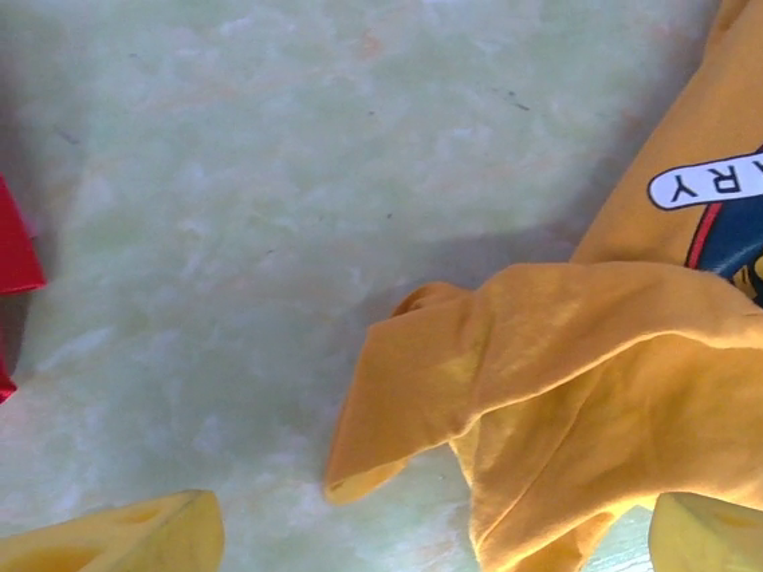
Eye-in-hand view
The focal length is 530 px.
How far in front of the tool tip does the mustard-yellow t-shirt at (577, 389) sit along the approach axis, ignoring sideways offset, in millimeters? 62 mm
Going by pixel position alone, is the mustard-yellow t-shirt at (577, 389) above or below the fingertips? above
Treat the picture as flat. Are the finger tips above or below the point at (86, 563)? above
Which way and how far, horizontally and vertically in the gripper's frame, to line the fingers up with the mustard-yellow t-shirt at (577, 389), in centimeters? 4.3 cm right; 2.3 cm down
